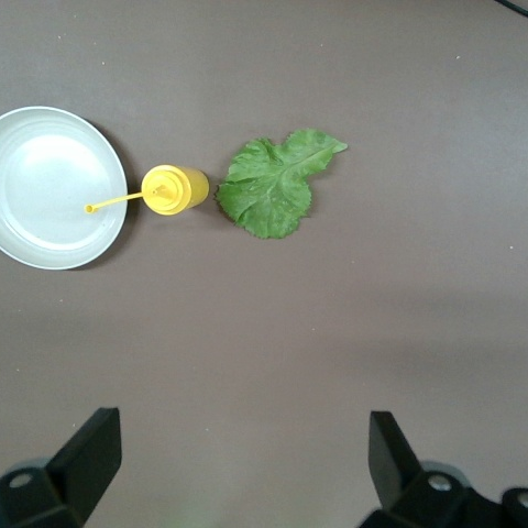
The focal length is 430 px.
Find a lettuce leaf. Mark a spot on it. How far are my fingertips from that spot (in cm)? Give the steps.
Where the fingertips would meet: pixel (248, 420), depth: about 16.4 cm
Lettuce leaf: pixel (265, 195), depth: about 53.3 cm
Ahead = object depth - fingertip depth = 53.3 - 16.4 = 36.9 cm
Right of the fingertips: about -0.3 cm
Down from the fingertips: about -14.8 cm
Distance = sqrt(ahead^2 + right^2 + down^2) = sqrt(36.9^2 + (-0.3)^2 + (-14.8)^2) = 39.8 cm
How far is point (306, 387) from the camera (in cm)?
60.0
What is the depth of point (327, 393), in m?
0.601
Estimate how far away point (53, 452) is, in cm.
62.0
